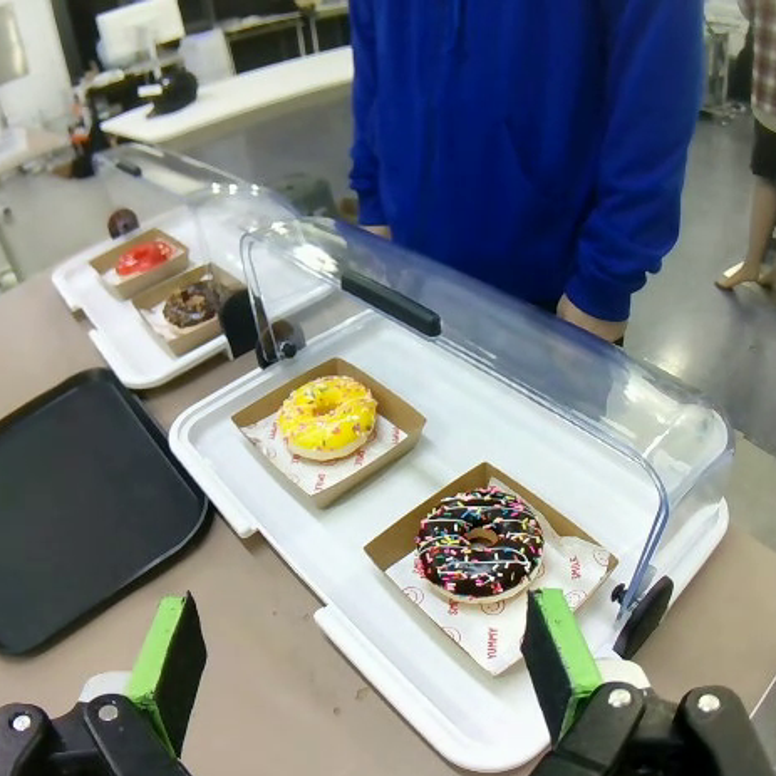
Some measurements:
Q: Does the right half of the photo contain less or more of the black tray @ (71, 501) than the left half?
A: less
Q: Which way should the camera pan to push the black tray @ (71, 501) out of the frame as quickly as possible: left or right?
A: right
